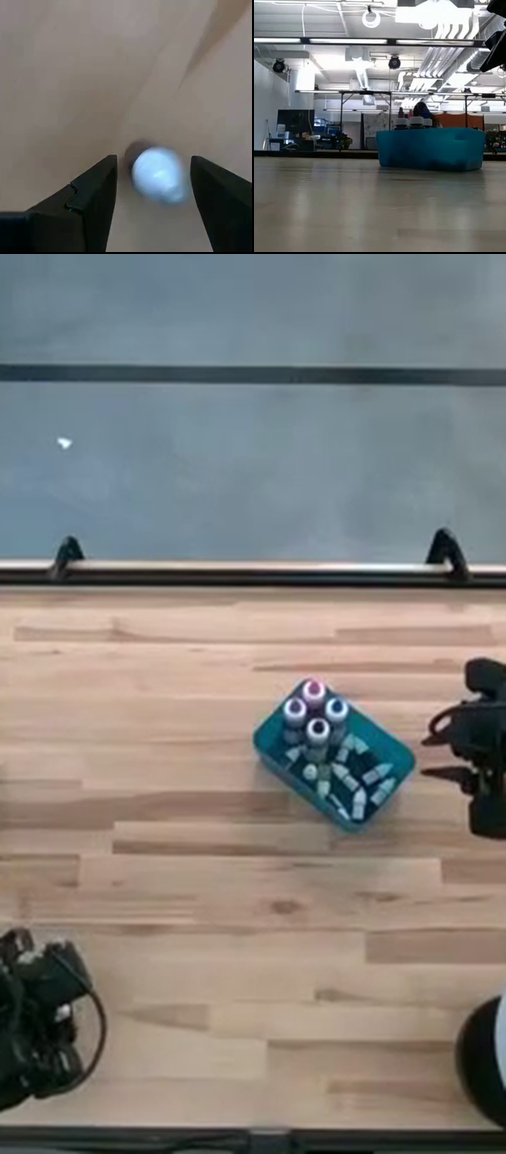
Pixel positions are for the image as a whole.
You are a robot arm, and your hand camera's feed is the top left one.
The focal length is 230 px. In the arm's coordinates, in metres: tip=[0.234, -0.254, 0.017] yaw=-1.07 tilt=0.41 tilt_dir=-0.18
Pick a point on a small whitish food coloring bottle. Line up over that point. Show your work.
Small whitish food coloring bottle: at (157, 173)
Spot straight below the gripper: (158, 167)
Gap right in the picture ≈ -0.002 m
Gap up in the picture ≈ -0.002 m
Picture right, in the arm's axes = (cos(yaw), sin(yaw)) = (cos(-1.07), sin(-1.07)) = (0.480, -0.877)
Picture up, in the arm's axes = (-sin(yaw), cos(yaw)) = (0.877, 0.480)
Move = gap right × picture right + gap up × picture up = -0.002 × (0.480, -0.877) + (-0.002) × (0.877, 0.480) = (-0.003, 0.001) m
New position = tip + move = (0.234, -0.254) + (-0.003, 0.001) = (0.231, -0.253) m
Distance to move = √((-0.003)² + 0.001²) = 0.003 m
Lined up before the move (within 0.02 m)? 0.003 < 0.02, so yes
